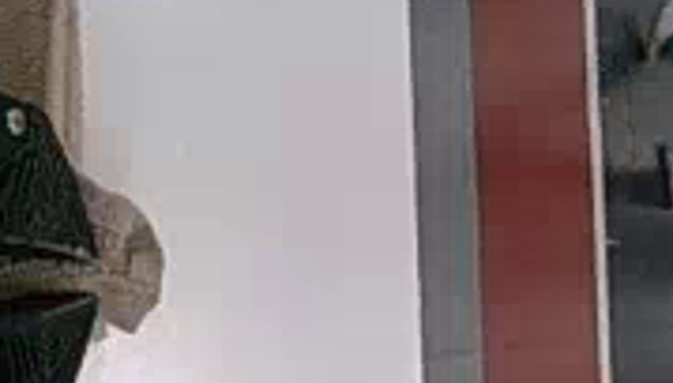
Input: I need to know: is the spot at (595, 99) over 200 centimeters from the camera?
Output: Yes.
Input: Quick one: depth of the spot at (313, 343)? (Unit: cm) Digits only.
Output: 36
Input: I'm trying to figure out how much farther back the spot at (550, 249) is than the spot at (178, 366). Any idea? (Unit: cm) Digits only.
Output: 221
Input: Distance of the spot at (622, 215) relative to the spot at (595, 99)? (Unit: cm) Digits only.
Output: 46
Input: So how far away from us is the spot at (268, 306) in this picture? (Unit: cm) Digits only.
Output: 34
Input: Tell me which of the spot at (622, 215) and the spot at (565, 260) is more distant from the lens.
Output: spot at (622, 215)
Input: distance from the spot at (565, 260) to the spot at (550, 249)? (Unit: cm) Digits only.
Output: 12
